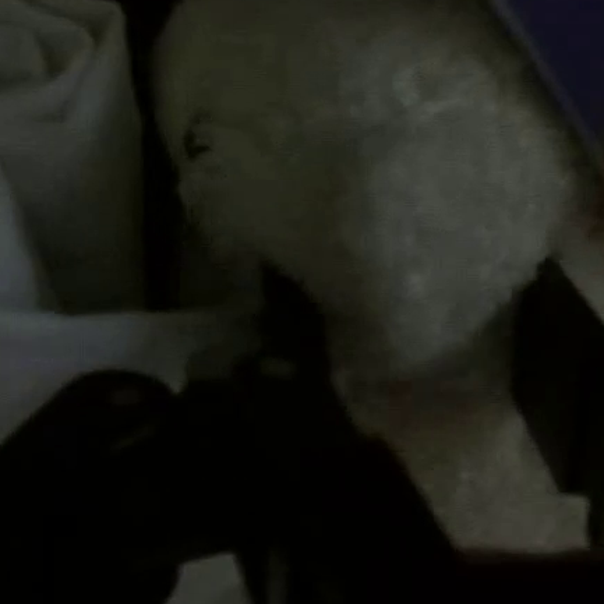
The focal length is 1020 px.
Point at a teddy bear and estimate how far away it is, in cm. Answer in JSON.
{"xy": [392, 129], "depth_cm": 14.0}
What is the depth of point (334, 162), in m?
0.142
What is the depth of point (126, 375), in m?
0.122
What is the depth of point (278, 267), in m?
0.149
